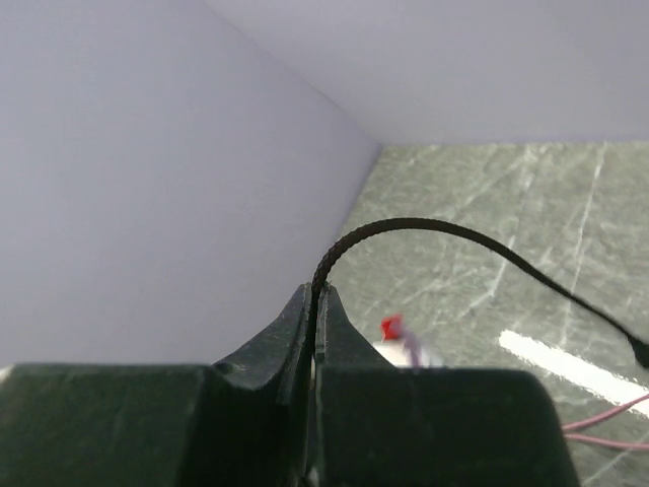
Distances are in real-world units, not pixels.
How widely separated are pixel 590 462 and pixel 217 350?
29.06 inches

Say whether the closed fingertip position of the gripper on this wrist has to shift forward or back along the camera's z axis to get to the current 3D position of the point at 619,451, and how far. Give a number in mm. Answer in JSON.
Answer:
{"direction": "forward", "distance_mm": 263}

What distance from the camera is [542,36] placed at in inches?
18.28

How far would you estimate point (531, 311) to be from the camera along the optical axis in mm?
546

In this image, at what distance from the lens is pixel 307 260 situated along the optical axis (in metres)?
0.995

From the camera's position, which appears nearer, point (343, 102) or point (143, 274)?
point (143, 274)

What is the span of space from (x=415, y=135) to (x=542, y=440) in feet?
2.978

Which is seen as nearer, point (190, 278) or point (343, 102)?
point (190, 278)

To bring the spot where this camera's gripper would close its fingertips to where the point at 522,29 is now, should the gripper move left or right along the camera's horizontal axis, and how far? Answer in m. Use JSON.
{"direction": "right", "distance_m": 0.232}

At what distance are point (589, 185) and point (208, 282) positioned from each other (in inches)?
29.04

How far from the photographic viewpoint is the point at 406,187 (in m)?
0.885

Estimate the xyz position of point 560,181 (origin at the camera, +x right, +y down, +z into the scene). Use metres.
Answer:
(0.346, -0.091, 0.600)

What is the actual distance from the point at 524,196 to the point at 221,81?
2.054 ft

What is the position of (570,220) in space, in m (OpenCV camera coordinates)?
(0.338, -0.029, 0.562)

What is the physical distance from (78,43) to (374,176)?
25.93 inches

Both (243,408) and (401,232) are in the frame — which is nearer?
(243,408)

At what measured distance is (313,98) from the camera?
0.929 meters

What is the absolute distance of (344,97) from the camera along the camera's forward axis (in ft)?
2.950

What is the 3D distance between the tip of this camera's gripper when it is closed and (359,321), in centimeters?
67.9

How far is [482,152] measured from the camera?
0.751m

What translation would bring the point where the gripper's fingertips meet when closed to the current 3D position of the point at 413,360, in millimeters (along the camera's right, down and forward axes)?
(71, 78, 172)

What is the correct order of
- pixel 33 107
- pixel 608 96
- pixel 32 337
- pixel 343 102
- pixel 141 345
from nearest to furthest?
1. pixel 608 96
2. pixel 33 107
3. pixel 32 337
4. pixel 141 345
5. pixel 343 102

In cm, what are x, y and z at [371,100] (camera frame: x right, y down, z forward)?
(8.4, -29.8, 84.4)

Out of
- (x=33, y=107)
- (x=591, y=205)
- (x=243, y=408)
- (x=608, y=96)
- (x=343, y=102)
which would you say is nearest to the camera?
(x=243, y=408)

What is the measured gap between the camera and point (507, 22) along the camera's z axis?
1.547 feet

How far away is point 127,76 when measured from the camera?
0.739m

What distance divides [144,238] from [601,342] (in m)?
0.787
